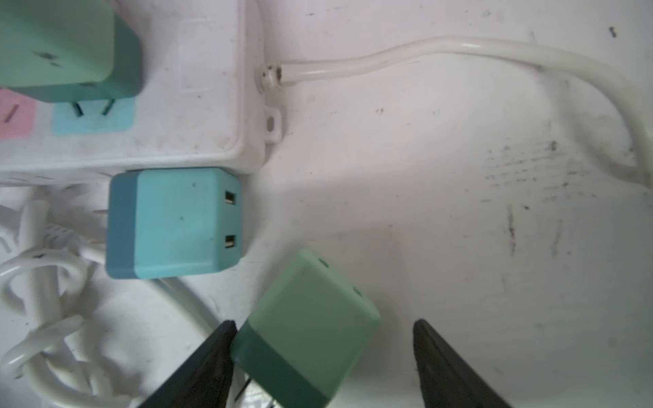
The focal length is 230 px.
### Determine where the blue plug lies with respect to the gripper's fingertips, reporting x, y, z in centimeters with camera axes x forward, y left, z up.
(-0.5, 5.9, 4.2)

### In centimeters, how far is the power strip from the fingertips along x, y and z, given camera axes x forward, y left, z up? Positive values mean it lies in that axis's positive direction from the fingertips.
(-0.5, 4.9, 8.5)

